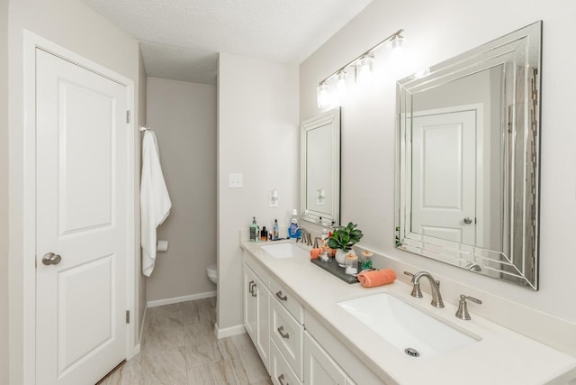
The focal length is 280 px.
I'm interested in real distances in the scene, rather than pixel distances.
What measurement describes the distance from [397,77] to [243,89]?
1323mm

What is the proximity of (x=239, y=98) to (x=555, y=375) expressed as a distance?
233 cm

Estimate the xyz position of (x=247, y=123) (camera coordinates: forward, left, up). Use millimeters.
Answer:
(2359, 342, 584)

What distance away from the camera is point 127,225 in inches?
79.5

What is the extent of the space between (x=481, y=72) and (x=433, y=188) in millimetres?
503

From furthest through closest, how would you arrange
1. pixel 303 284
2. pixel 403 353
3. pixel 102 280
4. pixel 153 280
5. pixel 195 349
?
pixel 153 280, pixel 195 349, pixel 102 280, pixel 303 284, pixel 403 353

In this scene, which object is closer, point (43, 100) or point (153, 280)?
point (43, 100)

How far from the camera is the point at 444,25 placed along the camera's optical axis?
1.22m

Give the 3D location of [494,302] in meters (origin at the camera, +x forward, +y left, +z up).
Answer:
(1.03, -0.77, -0.41)

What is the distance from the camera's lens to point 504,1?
1.01 m

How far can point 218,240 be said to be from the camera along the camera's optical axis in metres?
2.31

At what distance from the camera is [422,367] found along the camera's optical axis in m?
0.79

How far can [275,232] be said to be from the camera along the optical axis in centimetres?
239

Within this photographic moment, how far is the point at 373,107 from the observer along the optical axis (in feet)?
5.39

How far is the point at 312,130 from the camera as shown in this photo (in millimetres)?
2271

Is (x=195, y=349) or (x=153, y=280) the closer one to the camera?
(x=195, y=349)

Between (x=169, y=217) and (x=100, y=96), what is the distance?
149cm

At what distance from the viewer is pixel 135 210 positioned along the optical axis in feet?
6.88

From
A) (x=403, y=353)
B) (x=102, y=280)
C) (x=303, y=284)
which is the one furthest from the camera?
(x=102, y=280)

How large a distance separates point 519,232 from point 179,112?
2999 mm

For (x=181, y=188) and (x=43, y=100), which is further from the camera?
(x=181, y=188)

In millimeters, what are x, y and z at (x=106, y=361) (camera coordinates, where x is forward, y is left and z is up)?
(1871, 1227, -1139)

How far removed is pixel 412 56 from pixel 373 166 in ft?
1.97
